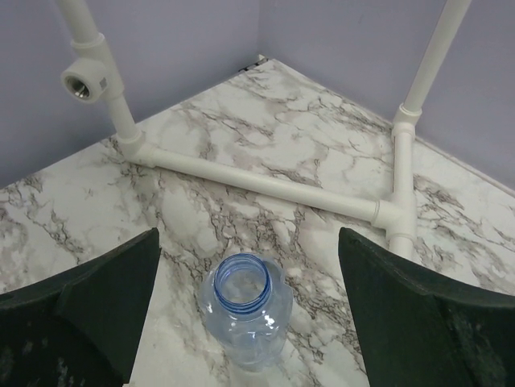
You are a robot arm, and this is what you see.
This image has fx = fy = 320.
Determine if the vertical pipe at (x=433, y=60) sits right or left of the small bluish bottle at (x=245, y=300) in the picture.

right

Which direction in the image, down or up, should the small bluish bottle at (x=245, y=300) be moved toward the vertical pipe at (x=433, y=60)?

up

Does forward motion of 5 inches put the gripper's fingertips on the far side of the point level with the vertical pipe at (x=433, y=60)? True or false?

False

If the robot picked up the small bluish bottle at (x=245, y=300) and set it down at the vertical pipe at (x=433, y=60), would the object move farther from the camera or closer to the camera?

farther

